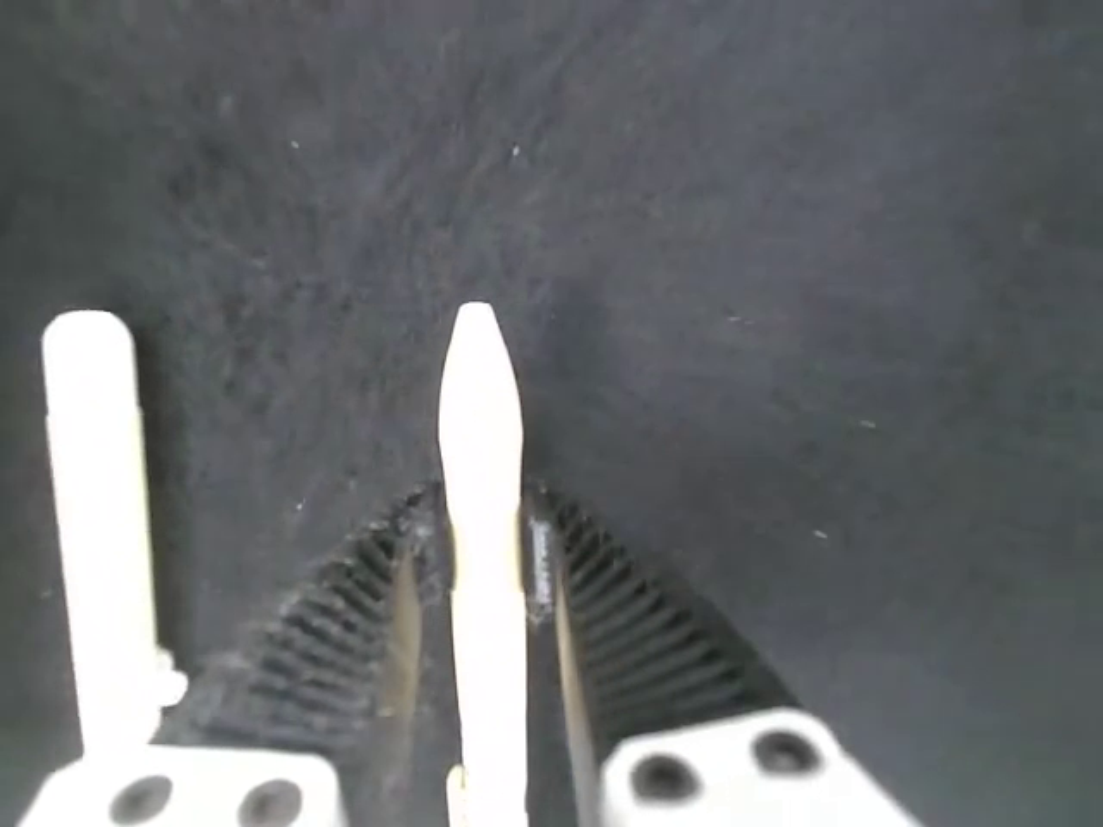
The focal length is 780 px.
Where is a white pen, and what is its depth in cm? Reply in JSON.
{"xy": [485, 416], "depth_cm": 12.5}
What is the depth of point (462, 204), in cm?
12.0
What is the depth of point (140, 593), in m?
0.132
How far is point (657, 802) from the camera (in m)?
0.074
